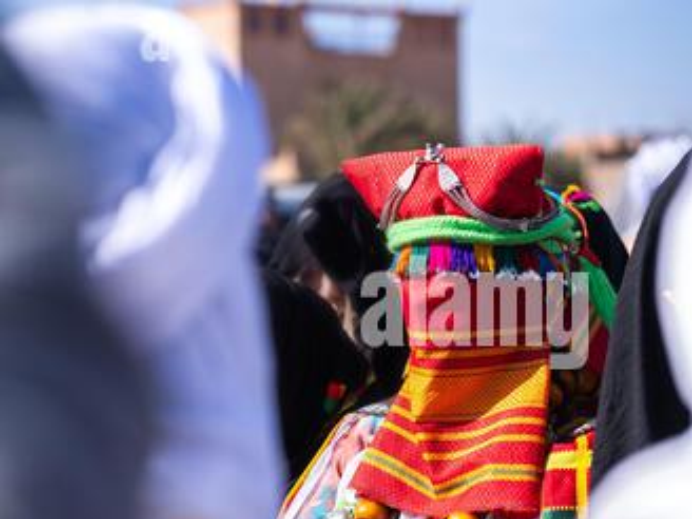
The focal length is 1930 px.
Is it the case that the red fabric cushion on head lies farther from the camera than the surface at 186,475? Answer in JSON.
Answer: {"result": true}
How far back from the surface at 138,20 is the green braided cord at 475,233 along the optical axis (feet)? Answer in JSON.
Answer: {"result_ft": 2.4}
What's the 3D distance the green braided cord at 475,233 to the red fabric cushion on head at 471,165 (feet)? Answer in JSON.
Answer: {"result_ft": 0.3}
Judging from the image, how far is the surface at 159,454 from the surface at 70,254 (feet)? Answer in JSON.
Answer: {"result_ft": 0.6}
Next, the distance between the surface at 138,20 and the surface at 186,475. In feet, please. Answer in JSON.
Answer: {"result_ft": 1.2}
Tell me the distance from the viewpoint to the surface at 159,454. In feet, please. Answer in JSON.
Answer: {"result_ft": 4.9}
